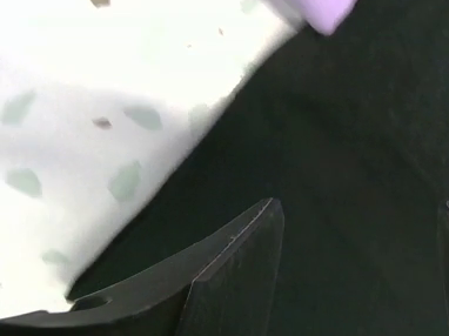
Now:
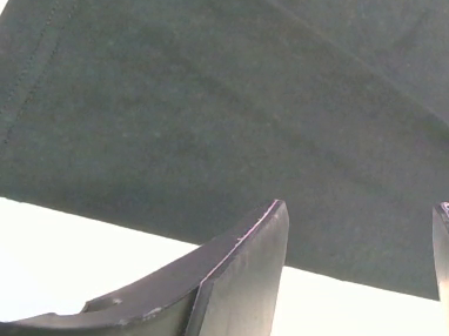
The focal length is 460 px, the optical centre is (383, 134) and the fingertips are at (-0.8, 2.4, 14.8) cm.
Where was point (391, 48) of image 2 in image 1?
out of view
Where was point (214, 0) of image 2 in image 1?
[368, 158]
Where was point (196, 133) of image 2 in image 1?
[313, 284]
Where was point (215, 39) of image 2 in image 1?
[358, 195]
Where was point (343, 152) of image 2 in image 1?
[435, 317]
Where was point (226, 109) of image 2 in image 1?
[346, 262]
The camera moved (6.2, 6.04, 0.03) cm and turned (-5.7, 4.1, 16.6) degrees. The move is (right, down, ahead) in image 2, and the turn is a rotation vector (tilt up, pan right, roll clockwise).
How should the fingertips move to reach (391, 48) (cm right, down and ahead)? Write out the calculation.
In image 1: out of view, so can't triangulate
Depth by eye ~ 30.5 cm
Right of the camera = (x - centre x) * depth / focal length = (391 - 383) * 30.5 / 460 = 0.5 cm
Down from the camera = (y - centre y) * depth / focal length = (48 - 134) * 30.5 / 460 = -5.7 cm
From the fingertips = (right, down, depth) - fingertips = (0.5, -5.7, 30.5) - (-0.8, 2.4, 14.8) = (1.3, -8.1, 15.7) cm
Between the fingers? no
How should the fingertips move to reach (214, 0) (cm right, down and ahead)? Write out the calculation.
In image 1: (368, 158)
Lens distortion: small
With the camera's turn undone = (368, 158) rotated by (5.7, -4.1, -16.6) degrees = (336, 121)
Parallax in x = 336 - 214 = 122 px
Pixels from centre = 336 - 383 = -47 px
Depth = (focal length * move right - pixels from centre * move ahead) / parallax = (460 * 6.2 - (-47) * 0.03) / 122 = (2852 - (-1.41)) / 122 = 2853.41 / 122 = 23.4 cm
Right of the camera = (x - centre x) * depth / focal length = (214 - 383) * 23.4 / 460 = -8.6 cm
Down from the camera = (y - centre y) * depth / focal length = (0 - 134) * 23.4 / 460 = -6.8 cm
From the fingertips = (right, down, depth) - fingertips = (-8.6, -6.8, 23.4) - (-0.8, 2.4, 14.8) = (-7.8, -9.2, 8.6) cm
Between the fingers? no
